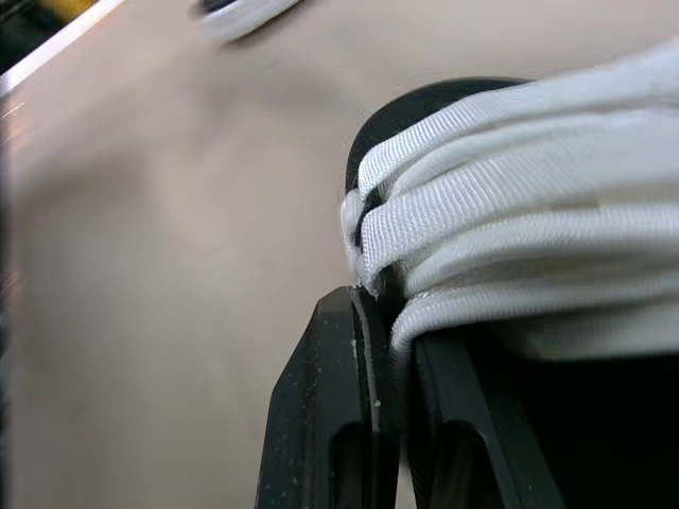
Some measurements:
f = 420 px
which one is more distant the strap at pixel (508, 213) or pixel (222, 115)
pixel (222, 115)

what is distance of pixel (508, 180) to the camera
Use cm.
6.1 cm

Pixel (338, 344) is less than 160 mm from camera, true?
yes

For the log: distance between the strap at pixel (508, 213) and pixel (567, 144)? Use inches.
0.7 in

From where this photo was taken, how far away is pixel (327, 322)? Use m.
0.069 m

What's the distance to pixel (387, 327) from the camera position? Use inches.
2.8 in

